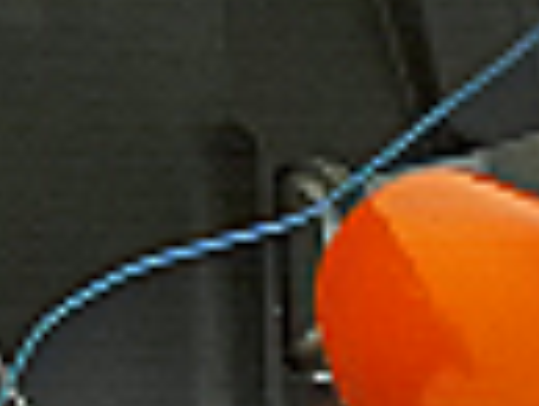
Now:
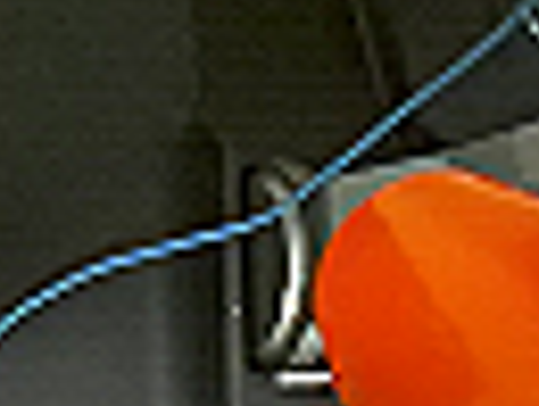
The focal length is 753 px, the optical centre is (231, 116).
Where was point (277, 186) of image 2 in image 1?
[313, 186]
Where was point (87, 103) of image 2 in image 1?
[125, 105]
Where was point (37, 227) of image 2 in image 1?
[79, 226]
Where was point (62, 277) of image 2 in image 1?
[100, 277]
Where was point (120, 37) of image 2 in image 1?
[156, 40]
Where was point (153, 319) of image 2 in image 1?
[192, 315]
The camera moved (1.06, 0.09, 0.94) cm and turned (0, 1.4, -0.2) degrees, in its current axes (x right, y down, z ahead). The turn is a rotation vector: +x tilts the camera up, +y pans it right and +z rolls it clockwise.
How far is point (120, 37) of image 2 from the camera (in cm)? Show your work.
Same point in image 1: (156, 40)
Lens distortion: small
Without the rotation = (156, 40) rotated by (0, -1.4, 0.2) degrees = (138, 39)
Shift in x = 138 - 120 = 18 px
Pixels from centre = 138 - 231 = -93 px
Depth = (focal length * move right - pixels from centre * move ahead) / shift = (753 * 1.06 - (-93) * 0.94) / 18 = (798.18 - (-87.42)) / 18 = 885.6 / 18 = 49.2 cm
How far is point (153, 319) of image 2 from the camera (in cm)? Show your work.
Same point in image 1: (192, 315)
Lens distortion: small
Without the rotation = (192, 315) rotated by (0, -1.4, 0.2) degrees = (173, 315)
Shift in x = 173 - 153 = 20 px
Pixels from centre = 173 - 231 = -58 px
Depth = (focal length * move right - pixels from centre * move ahead) / shift = (753 * 1.06 - (-58) * 0.94) / 20 = (798.18 - (-54.52)) / 20 = 852.7 / 20 = 42.6 cm
